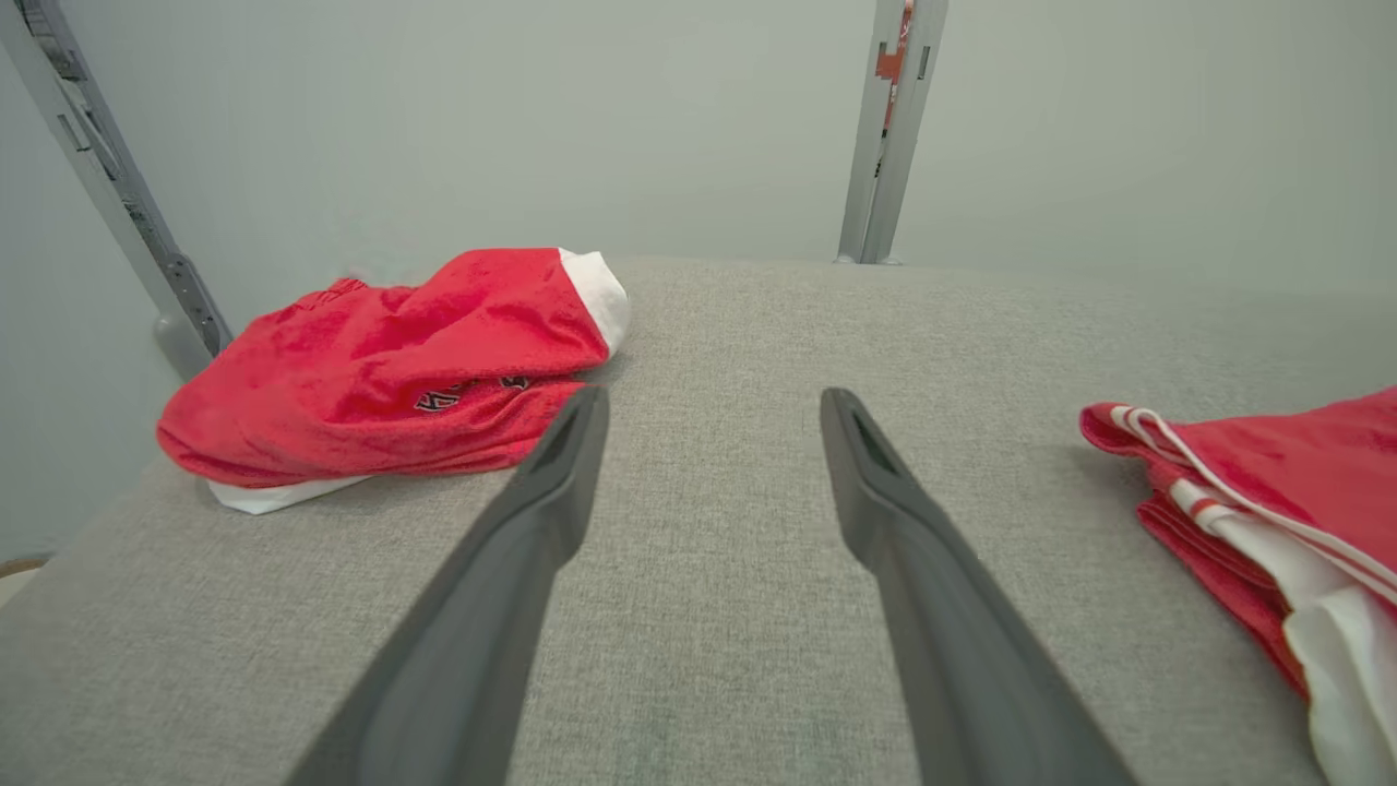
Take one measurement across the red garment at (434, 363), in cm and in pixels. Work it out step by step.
Actual size ≈ 20.2 cm
Edge pixels: (189, 382), (612, 350)
Apparent size = sqrt((612 - 189)^2 + (382 - 350)^2) = 424 px
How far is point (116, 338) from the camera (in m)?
0.532
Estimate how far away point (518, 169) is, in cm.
69.4
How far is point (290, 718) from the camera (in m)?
0.160
